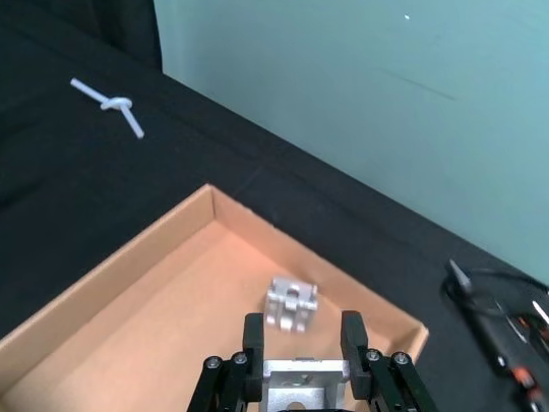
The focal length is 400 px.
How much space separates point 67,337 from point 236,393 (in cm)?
20.5

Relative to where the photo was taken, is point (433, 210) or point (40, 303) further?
point (433, 210)

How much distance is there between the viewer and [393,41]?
0.601m

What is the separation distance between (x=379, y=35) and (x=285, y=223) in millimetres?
399

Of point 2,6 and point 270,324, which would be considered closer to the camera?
point 270,324

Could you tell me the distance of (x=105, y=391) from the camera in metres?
0.260

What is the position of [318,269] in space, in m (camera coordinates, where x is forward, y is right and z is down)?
(0.305, 0.034, 0.048)

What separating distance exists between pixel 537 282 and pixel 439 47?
377mm

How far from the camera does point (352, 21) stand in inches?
24.46

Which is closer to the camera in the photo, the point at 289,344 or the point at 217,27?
the point at 289,344

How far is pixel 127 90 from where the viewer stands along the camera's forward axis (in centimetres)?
47.5

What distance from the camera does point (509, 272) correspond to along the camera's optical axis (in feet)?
1.119

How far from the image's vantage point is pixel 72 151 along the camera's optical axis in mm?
403

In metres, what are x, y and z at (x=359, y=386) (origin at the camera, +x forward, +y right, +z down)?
(0.140, 0.030, 0.063)

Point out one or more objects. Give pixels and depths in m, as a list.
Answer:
- silver aluminium angle iron [299, 385]: 0.156 m

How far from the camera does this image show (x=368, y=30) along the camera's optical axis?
24.15 inches

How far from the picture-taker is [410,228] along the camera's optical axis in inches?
14.74

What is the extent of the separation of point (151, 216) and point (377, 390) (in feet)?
0.899
